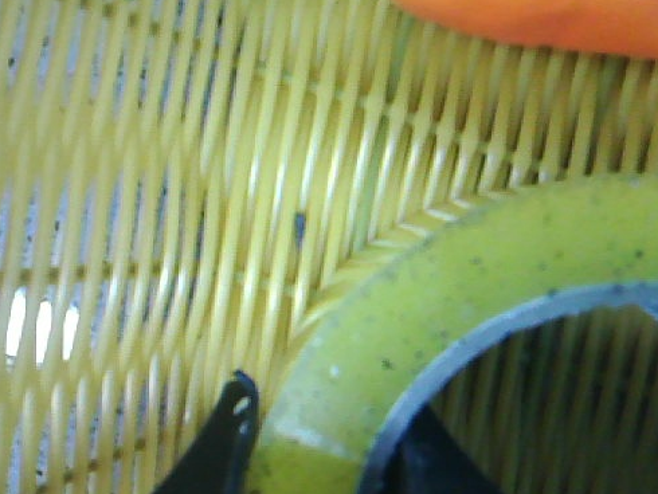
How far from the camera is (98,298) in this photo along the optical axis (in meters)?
0.12

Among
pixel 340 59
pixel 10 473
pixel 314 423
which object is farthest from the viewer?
pixel 340 59

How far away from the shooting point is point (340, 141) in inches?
5.62

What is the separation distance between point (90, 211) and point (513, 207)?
77mm

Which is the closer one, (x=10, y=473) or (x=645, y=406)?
(x=10, y=473)

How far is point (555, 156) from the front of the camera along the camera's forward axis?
0.15 meters

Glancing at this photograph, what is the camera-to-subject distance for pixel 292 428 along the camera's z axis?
81 mm

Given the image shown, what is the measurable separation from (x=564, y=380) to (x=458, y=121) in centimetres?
6.1

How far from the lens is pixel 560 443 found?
0.480 ft

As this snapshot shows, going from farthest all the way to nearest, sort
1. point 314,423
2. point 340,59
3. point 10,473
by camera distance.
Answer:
1. point 340,59
2. point 10,473
3. point 314,423

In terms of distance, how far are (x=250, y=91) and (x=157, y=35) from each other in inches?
0.89

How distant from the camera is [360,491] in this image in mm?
82

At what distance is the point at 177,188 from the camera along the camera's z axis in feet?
0.44

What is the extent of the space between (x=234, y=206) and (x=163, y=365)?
3.7 centimetres

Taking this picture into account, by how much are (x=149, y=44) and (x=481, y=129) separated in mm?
71

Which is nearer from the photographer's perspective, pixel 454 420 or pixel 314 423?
pixel 314 423

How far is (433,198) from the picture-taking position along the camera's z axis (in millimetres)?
145

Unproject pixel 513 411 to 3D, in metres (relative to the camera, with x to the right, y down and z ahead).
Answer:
(0.040, 0.036, 0.146)

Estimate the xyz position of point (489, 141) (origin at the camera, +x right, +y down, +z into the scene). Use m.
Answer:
(0.035, -0.023, 0.145)

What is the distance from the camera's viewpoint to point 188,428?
140 mm

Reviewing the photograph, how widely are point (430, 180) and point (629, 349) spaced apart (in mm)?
56

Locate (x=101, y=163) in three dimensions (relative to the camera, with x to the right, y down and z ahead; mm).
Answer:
(-42, -16, 121)
